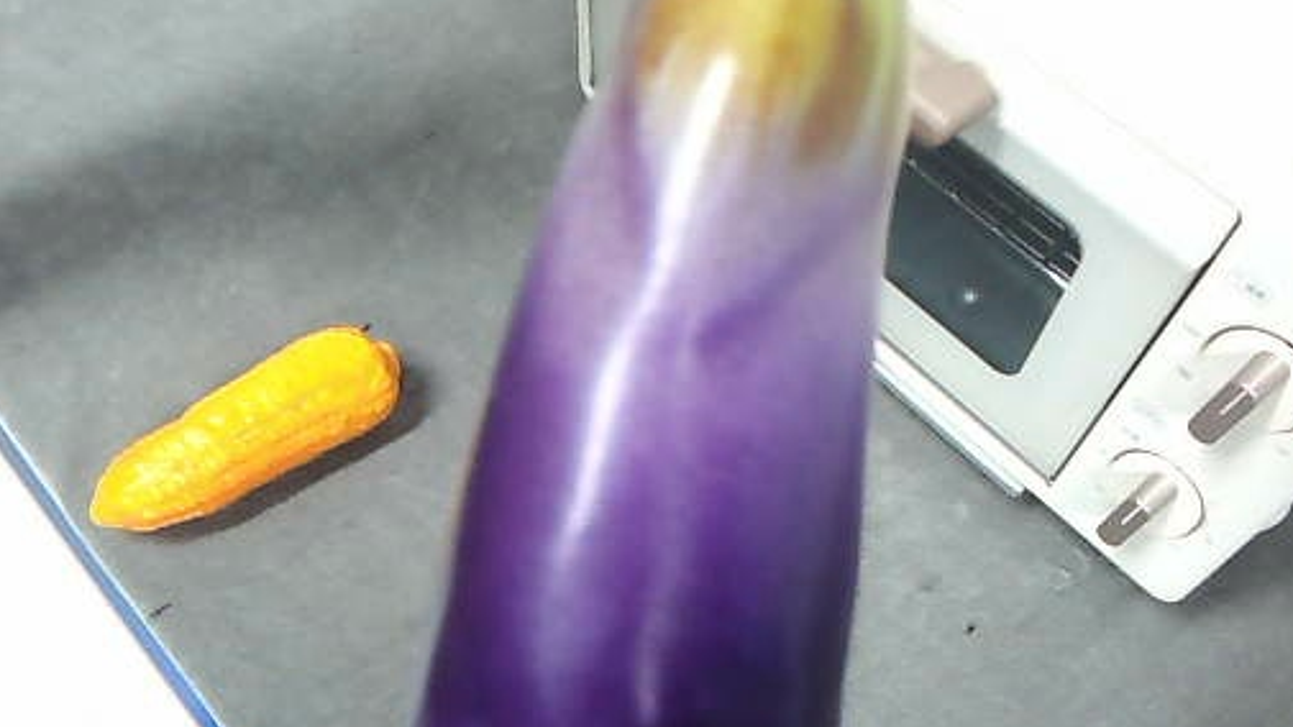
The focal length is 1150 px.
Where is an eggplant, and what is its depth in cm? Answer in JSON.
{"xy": [656, 582], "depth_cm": 8.0}
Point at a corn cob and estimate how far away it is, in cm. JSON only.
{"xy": [249, 431], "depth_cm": 47.1}
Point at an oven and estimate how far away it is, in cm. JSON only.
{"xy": [1107, 275], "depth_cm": 37.7}
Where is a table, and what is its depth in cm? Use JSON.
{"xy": [211, 121], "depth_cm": 59.5}
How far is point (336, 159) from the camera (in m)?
0.586
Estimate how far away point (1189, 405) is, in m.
0.379
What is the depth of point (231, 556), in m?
0.484
